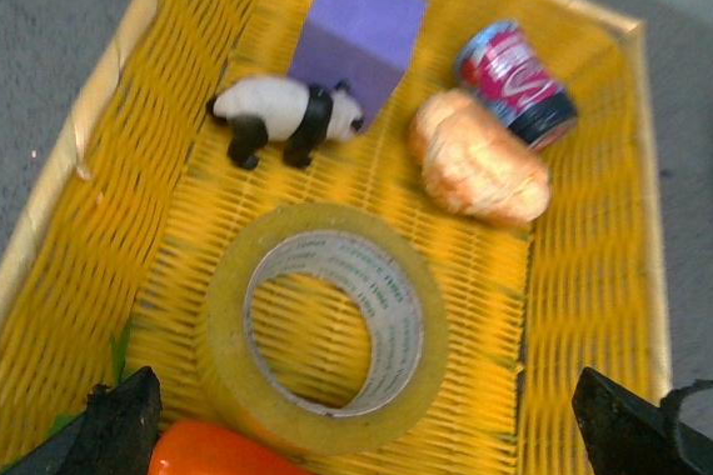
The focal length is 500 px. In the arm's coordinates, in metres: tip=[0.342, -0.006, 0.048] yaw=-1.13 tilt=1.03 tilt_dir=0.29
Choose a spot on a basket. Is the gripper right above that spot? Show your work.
Basket: at (139, 200)
Going straight down, the gripper lands at: (263, 470)
Error right in the picture: about -0.070 m
Error up in the picture: about 0.117 m
Picture right, in the arm's axes = (cos(yaw), sin(yaw)) = (cos(-1.13), sin(-1.13)) = (0.427, -0.904)
Picture up, in the arm's axes = (-sin(yaw), cos(yaw)) = (0.904, 0.427)
Move = error right * picture right + error up * picture up = -0.070 * (0.427, -0.904) + 0.117 * (0.904, 0.427) = (0.076, 0.113) m
Target = tip + move = (0.342, -0.006) + (0.076, 0.113) = (0.418, 0.107) m
Length of the move = sqrt(0.076^2 + 0.113^2) = 0.136 m
Lined up (within 0.02 m)? 0.136 >= 0.02, so no
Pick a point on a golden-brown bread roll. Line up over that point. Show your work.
Golden-brown bread roll: at (482, 174)
Going straight down, the gripper lands at: (263, 470)
Error right in the picture: about 0.104 m
Error up in the picture: about 0.154 m
Picture right, in the arm's axes = (cos(yaw), sin(yaw)) = (cos(-1.13), sin(-1.13)) = (0.427, -0.904)
Picture up, in the arm's axes = (-sin(yaw), cos(yaw)) = (0.904, 0.427)
Move = error right * picture right + error up * picture up = 0.104 * (0.427, -0.904) + 0.154 * (0.904, 0.427) = (0.184, -0.028) m
Target = tip + move = (0.342, -0.006) + (0.184, -0.028) = (0.526, -0.034) m
Length of the move = sqrt(0.184^2 + (-0.028)^2) = 0.186 m
Lined up to begin with (within 0.02 m)? 0.186 >= 0.02, so no
